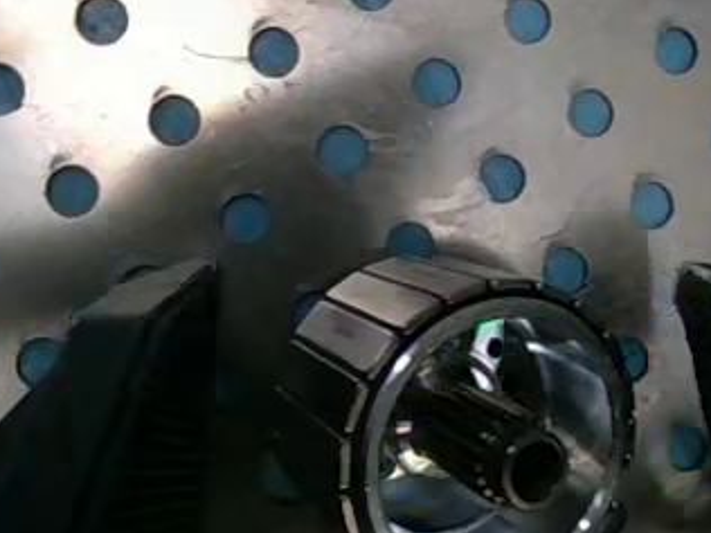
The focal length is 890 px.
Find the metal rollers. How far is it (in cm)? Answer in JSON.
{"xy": [471, 437], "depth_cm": 9.1}
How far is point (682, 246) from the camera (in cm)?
12.1
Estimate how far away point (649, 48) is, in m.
0.120
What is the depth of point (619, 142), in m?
0.119
